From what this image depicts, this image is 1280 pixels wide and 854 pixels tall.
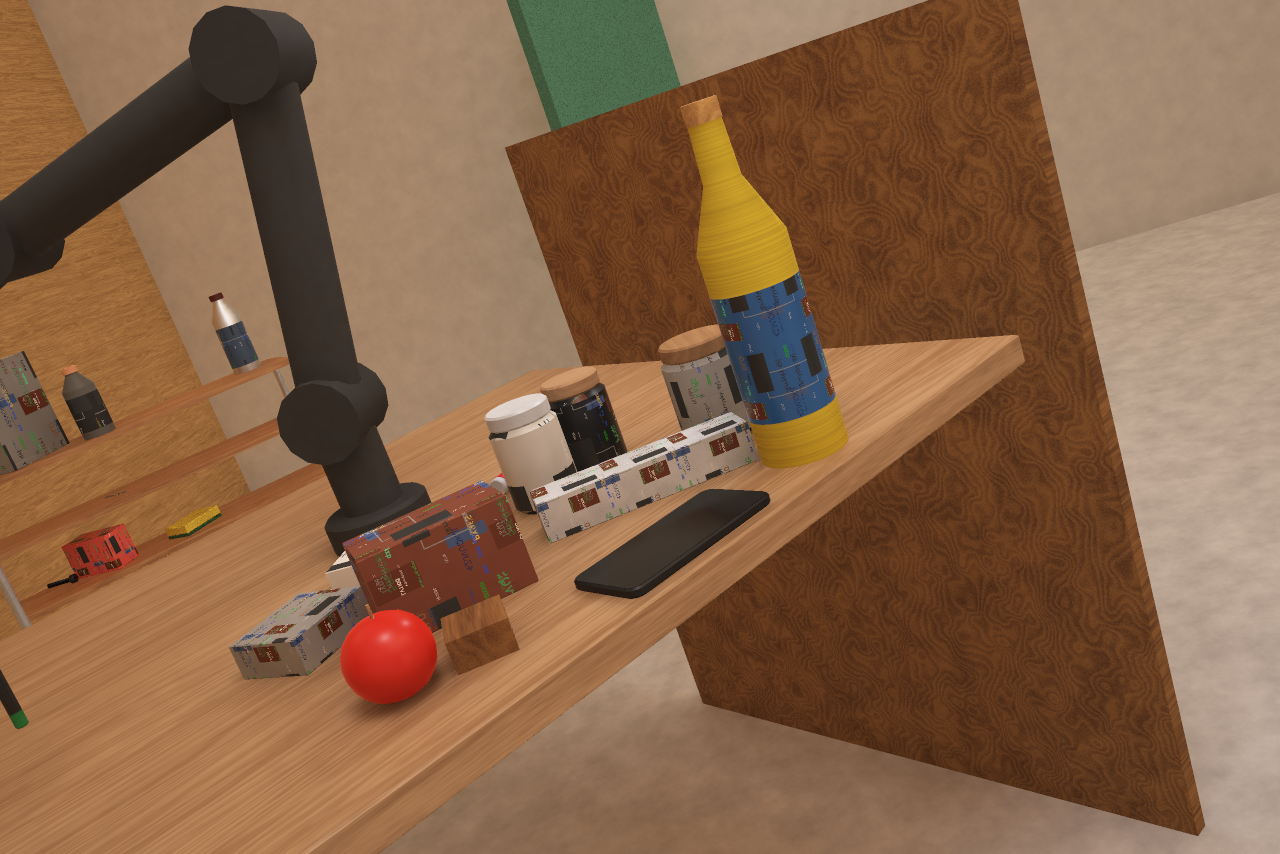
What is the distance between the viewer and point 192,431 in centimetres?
441.3

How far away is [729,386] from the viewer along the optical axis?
3.402 feet

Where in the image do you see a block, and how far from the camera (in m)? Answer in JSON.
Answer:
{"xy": [478, 635], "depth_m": 0.764}

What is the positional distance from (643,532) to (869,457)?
0.201m

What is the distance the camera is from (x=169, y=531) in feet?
8.079

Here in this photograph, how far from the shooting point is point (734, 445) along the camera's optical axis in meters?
0.970

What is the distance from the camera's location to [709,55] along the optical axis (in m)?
3.920

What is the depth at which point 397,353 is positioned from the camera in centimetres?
441.2

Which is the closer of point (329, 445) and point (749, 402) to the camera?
point (749, 402)

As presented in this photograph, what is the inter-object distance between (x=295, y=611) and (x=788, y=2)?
3421 mm

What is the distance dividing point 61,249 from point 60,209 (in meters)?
0.120

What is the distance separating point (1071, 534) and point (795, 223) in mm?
471

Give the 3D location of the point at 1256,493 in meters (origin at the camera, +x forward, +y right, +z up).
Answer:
(1.981, 1.079, -0.116)

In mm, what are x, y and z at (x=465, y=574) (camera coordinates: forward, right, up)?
(856, -132, -112)

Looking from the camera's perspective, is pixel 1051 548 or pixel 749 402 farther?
pixel 1051 548

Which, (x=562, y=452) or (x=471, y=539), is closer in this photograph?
(x=471, y=539)

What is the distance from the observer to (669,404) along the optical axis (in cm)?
124.8

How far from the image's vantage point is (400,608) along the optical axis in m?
0.839

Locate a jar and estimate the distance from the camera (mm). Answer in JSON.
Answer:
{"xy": [528, 447], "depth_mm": 1012}
